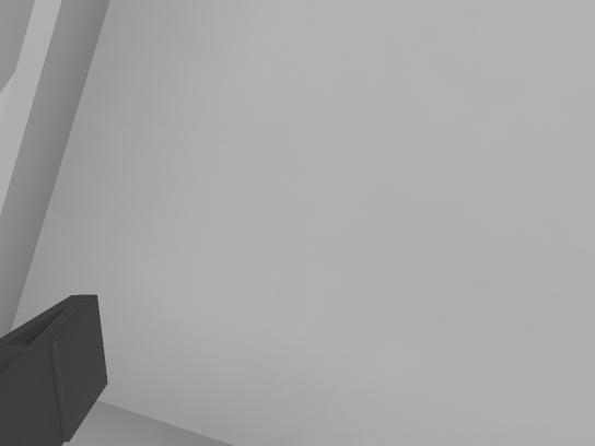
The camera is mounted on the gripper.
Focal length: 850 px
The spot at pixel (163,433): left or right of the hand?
left
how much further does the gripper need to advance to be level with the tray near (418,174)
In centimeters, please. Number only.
7.7
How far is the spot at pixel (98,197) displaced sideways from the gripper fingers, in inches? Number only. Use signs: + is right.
-3.0
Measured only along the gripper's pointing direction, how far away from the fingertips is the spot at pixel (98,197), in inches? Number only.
3.0
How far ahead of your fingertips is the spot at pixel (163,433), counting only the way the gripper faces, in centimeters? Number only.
7.1
